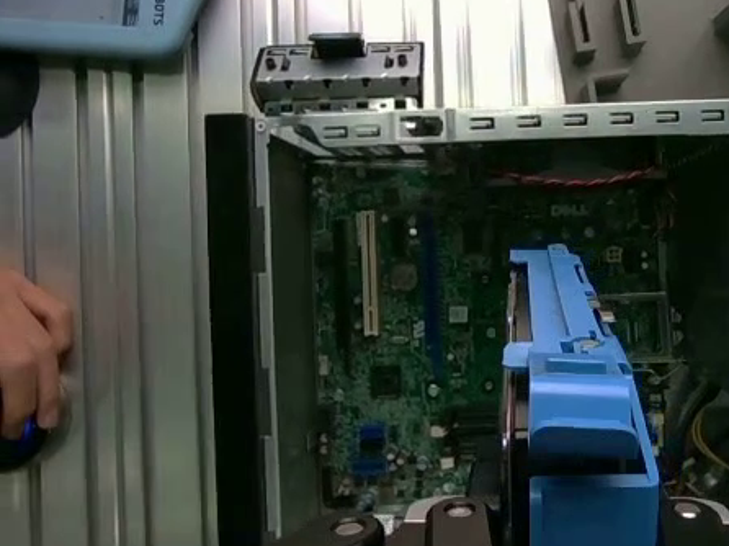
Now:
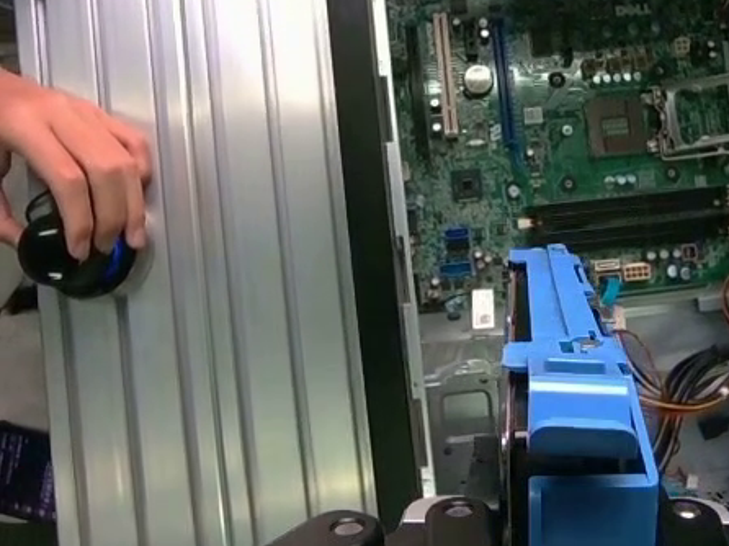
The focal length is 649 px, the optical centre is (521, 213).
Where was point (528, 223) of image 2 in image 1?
[442, 431]
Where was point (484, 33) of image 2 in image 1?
[412, 231]
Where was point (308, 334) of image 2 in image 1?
hidden
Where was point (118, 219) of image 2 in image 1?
[27, 410]
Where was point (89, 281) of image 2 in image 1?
out of view
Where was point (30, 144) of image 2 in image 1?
out of view
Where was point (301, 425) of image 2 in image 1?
out of view
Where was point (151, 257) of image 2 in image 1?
[67, 428]
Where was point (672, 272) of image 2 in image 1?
hidden
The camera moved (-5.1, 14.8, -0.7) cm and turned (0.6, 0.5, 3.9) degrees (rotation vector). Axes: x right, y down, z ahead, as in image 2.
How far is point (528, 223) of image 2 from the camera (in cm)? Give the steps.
Match in image 1: (442, 431)
Lens distortion: small
Without the rotation = (442, 431) rotated by (-0.6, -0.5, -3.9) degrees = (451, 444)
Disparity in y = 444 − 223 = 221 px
Pixels from centre = 444 − 213 = 231 px
Depth = (focal length × move down − pixels from centre × move ahead) ÷ disparity = (649 × 14.8 − 231 × (-0.7)) ÷ 221 = (9605.2 − (-161.7)) ÷ 221 = 9766.9 ÷ 221 = 44.2 cm
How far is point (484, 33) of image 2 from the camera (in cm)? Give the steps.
Match in image 1: (412, 231)
Lens distortion: small
Without the rotation = (412, 231) rotated by (-0.6, -0.5, -3.9) degrees = (408, 245)
Disparity in y = 245 − 33 = 212 px
Pixels from centre = 245 − 213 = 32 px
Depth = (focal length × move down − pixels from centre × move ahead) ÷ disparity = (649 × 14.8 − 32 × (-0.7)) ÷ 212 = (9605.2 − (-22.4)) ÷ 212 = 9627.6 ÷ 212 = 45.4 cm
